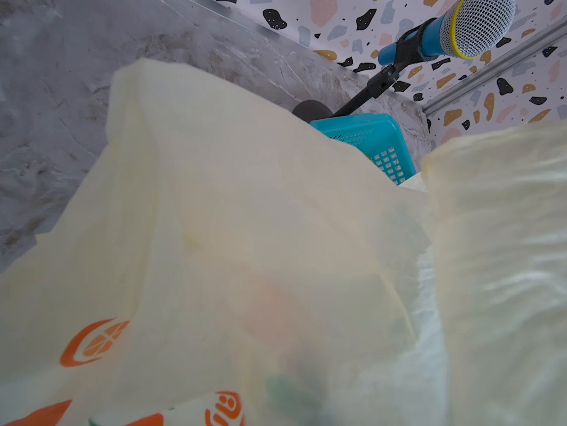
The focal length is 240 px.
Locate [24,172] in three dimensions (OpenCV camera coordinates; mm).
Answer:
(-233, -34, 234)

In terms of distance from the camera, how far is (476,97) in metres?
0.652

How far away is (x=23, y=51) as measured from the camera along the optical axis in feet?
0.836

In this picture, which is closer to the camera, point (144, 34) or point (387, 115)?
point (144, 34)

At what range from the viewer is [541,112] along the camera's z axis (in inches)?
21.42

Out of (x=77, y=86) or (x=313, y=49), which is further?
(x=313, y=49)

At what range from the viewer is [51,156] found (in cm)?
24.7

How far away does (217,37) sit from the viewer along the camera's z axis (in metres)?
0.374

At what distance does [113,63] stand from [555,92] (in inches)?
34.19

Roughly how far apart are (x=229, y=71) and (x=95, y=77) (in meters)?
0.165

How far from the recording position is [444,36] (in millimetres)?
227

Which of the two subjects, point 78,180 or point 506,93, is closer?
point 78,180

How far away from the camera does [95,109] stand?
0.897ft

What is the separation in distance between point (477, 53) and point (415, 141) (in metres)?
0.465

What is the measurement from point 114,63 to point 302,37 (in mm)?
344

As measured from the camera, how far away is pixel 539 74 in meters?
0.546

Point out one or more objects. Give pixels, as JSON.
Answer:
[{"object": "bag", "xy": [221, 221]}]

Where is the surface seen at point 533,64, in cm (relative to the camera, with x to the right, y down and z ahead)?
(61.2, -34.0, 55.6)
